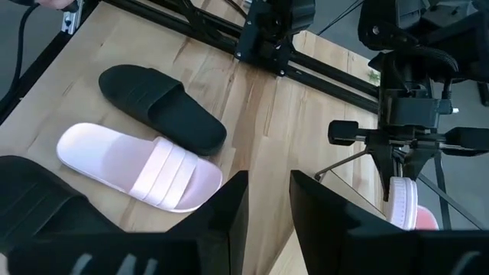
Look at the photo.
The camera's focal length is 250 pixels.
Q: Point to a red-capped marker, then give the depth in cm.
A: no red-capped marker in this image
